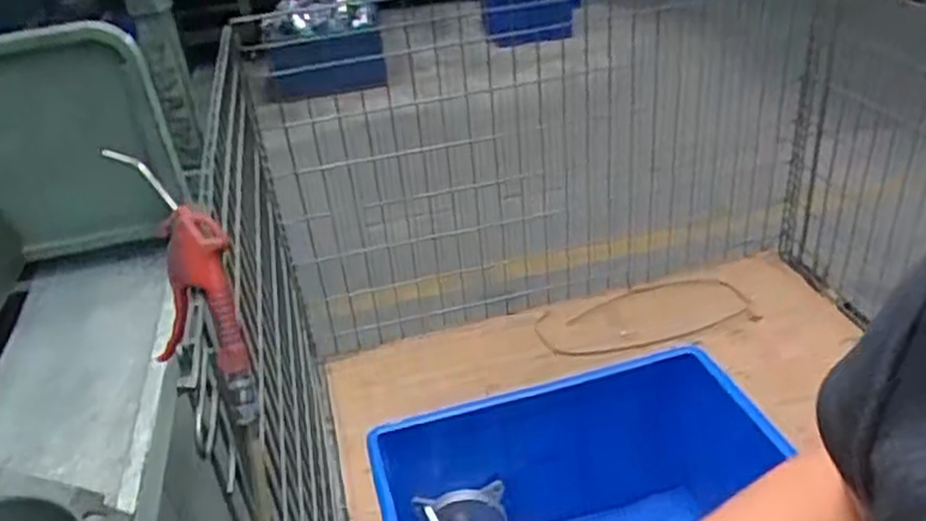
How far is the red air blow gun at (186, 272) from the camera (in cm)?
60.5
